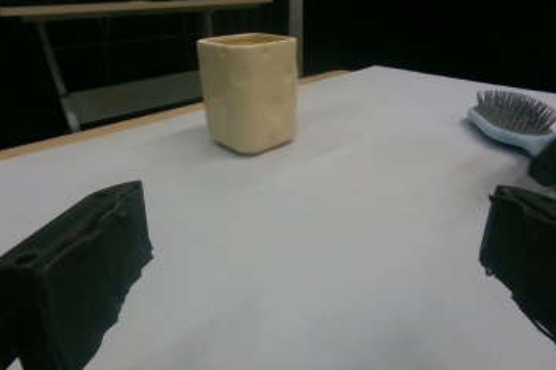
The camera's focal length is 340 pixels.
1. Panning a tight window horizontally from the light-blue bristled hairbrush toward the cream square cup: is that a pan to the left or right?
left
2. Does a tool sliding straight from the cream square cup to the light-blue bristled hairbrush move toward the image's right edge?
yes
